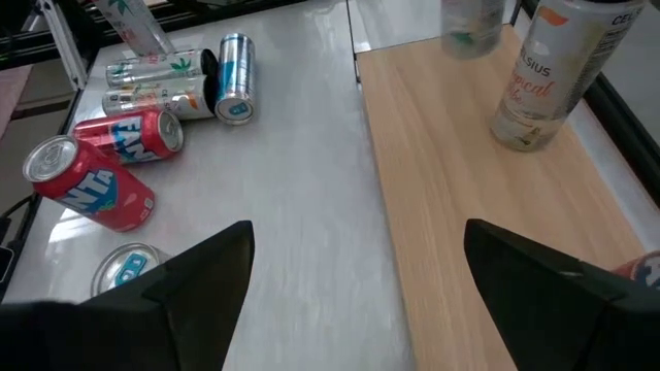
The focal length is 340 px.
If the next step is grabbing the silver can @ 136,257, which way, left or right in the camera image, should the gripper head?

left

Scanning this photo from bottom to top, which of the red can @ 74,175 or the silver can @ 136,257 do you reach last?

the red can

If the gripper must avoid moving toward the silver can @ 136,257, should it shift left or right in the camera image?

right

